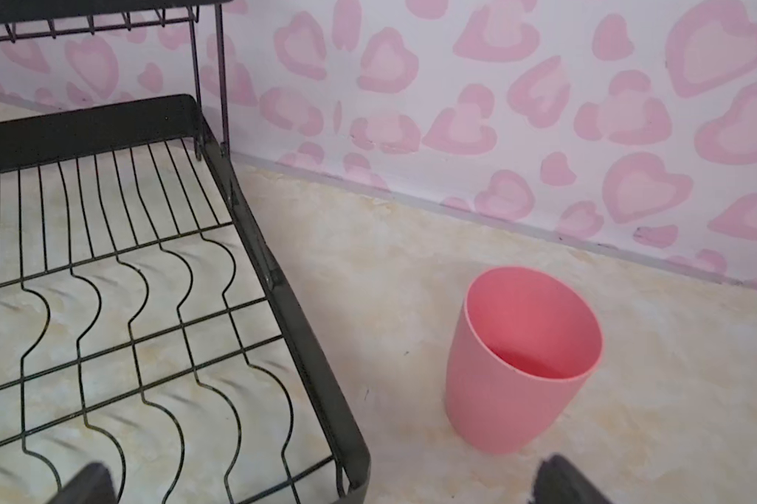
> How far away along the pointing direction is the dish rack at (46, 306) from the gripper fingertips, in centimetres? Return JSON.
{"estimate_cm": 24.3}
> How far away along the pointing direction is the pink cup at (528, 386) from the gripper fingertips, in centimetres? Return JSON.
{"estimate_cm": 13.5}
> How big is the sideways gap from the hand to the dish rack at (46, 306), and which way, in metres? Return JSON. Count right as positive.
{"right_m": -0.203}
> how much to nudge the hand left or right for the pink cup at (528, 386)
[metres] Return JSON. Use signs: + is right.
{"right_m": 0.114}
